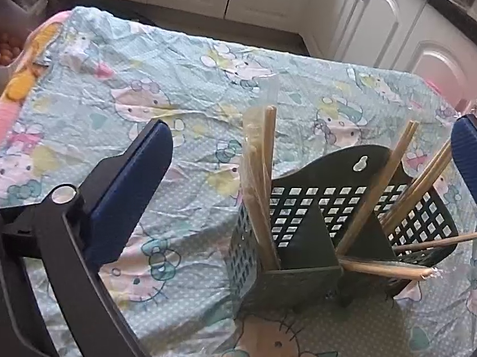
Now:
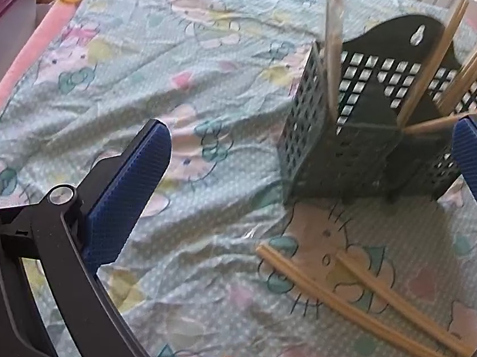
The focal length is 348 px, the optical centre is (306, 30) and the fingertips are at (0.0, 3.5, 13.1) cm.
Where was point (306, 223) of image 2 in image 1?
[257, 336]
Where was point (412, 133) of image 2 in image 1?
[352, 270]
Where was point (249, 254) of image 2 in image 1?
out of view
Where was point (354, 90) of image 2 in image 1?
[296, 216]
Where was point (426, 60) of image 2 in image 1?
[372, 183]
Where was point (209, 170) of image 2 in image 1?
[159, 289]
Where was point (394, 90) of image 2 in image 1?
[338, 210]
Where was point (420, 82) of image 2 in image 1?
[366, 204]
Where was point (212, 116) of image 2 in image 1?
[158, 232]
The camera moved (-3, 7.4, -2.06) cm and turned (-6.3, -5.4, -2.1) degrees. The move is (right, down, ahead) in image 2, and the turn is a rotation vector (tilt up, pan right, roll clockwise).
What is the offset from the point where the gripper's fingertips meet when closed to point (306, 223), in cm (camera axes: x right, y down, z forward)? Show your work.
Same point in image 1: (257, 336)
Lens distortion: too large to triangulate
Depth ~ 25.8 cm
Right of the camera ~ 0.0 cm
Down from the camera ~ 16.2 cm
From the fingertips = (right, down, depth) - fingertips = (0.0, 16.2, 25.8) - (0.0, 3.5, 13.1) = (0.0, 12.7, 12.7) cm
Would the fingertips close on that exact spot? no
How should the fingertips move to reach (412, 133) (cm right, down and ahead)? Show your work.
Same point in image 1: (352, 270)
Lens distortion: too large to triangulate
Depth ~ 23.8 cm
Right of the camera ~ 7.7 cm
Down from the camera ~ 7.5 cm
From the fingertips = (right, down, depth) - fingertips = (7.7, 7.5, 23.8) - (0.0, 3.5, 13.1) = (7.7, 4.0, 10.7) cm
Would the fingertips close on that exact spot? no
